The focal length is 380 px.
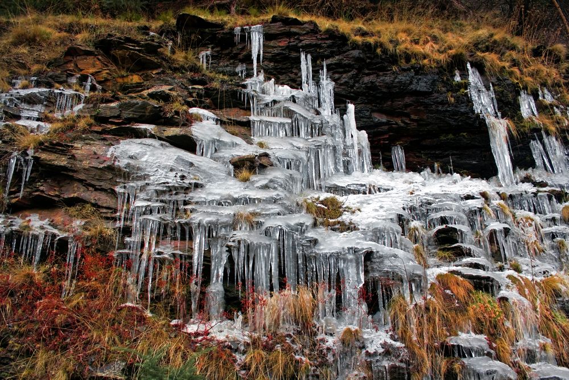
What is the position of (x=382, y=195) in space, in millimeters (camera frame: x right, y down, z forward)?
(1568, 91, 6184)

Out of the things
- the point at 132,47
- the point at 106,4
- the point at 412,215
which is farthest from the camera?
the point at 106,4

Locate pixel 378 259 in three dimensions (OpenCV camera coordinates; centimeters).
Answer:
(115, 85, 472)

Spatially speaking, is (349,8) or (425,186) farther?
(349,8)

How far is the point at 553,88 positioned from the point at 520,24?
3.06m

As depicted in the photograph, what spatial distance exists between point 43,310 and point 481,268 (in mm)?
5273

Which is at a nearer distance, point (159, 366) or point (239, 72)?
point (159, 366)

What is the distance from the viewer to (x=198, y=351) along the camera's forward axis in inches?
153

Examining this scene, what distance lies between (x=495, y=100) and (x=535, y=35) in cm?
410

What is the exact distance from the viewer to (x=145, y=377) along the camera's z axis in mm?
3301

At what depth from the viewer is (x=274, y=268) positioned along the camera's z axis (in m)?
4.67

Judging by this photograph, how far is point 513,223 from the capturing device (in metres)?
5.93

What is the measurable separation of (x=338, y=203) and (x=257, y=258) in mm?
1693

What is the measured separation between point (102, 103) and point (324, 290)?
4.94 meters

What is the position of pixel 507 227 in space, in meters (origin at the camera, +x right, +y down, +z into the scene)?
(3.29, 0.55, 5.68)

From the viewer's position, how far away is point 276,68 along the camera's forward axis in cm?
825

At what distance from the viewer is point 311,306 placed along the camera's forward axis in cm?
438

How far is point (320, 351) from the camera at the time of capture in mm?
4023

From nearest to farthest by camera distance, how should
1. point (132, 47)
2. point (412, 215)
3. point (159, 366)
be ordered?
point (159, 366), point (412, 215), point (132, 47)

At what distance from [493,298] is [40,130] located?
22.2ft

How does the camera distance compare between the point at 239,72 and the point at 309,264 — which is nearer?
the point at 309,264

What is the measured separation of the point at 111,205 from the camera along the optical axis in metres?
5.14

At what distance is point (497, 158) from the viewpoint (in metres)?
7.62
